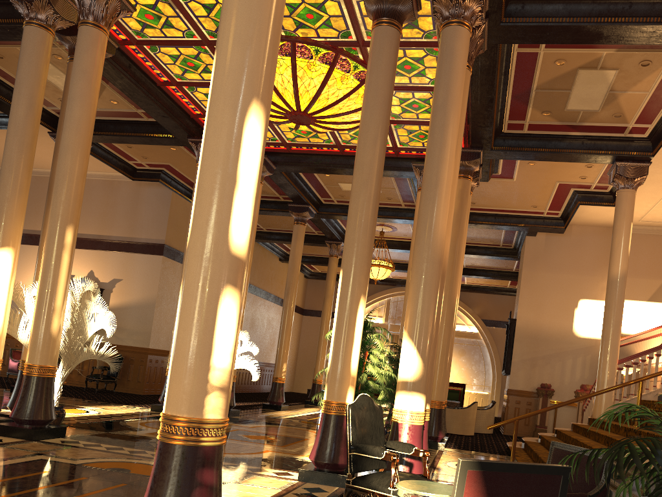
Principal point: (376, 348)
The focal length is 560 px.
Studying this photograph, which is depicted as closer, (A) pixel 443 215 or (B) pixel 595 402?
(A) pixel 443 215

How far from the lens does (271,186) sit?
51.6ft

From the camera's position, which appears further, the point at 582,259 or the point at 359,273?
the point at 582,259

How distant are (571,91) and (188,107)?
7301 mm

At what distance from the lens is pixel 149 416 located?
10843mm

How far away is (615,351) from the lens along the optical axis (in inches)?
422

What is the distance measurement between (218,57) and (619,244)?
9528 millimetres

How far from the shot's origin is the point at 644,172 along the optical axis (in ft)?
35.2

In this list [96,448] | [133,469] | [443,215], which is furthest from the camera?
[96,448]

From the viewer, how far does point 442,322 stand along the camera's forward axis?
1100 centimetres

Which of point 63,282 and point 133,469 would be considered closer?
point 133,469

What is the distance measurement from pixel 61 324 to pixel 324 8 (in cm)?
548

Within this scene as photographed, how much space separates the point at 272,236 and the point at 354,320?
1567 centimetres

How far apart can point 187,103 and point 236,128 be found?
9321 mm

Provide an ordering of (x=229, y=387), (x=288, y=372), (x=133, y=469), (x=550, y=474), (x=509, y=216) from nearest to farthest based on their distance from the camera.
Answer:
1. (x=550, y=474)
2. (x=229, y=387)
3. (x=133, y=469)
4. (x=509, y=216)
5. (x=288, y=372)

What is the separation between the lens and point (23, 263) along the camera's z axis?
16.9 m

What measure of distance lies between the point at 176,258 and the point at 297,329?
12290mm

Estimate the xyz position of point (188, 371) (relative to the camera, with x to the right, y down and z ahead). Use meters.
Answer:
(-0.99, 0.12, 3.00)

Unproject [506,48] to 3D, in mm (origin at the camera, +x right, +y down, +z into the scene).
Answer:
(1827, -4317, 8083)

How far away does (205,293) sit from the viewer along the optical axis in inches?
119

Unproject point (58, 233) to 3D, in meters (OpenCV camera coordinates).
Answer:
(-4.05, -1.46, 7.15)

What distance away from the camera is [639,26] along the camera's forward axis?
694 centimetres

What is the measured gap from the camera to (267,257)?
23.8 meters
